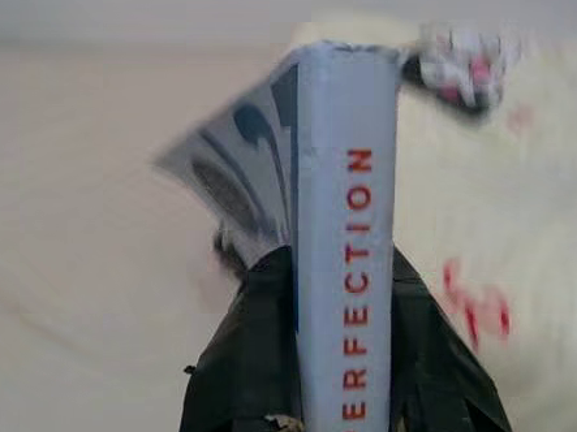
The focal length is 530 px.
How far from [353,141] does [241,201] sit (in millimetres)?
80

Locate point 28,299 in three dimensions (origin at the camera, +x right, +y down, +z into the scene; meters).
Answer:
(-0.194, 0.062, 0.392)

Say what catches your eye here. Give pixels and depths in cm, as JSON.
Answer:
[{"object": "cover pages", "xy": [231, 165], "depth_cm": 13.5}]

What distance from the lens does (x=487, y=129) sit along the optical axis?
55.6 centimetres

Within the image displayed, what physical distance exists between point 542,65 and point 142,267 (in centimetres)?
53.7

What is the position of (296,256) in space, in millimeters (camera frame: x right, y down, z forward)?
(1, 6, 73)

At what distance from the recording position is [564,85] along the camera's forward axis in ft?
2.050

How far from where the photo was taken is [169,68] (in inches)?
32.44

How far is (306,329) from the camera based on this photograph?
0.071 m

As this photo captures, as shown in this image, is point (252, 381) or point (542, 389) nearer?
point (252, 381)

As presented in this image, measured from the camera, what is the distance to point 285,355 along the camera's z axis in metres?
0.070

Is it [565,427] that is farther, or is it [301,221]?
[565,427]

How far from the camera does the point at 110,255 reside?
433mm

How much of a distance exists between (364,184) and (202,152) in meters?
0.087

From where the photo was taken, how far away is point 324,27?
78.0 centimetres

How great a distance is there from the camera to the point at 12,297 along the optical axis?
0.393m

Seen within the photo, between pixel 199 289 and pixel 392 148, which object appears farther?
pixel 199 289

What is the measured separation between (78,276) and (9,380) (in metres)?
0.100
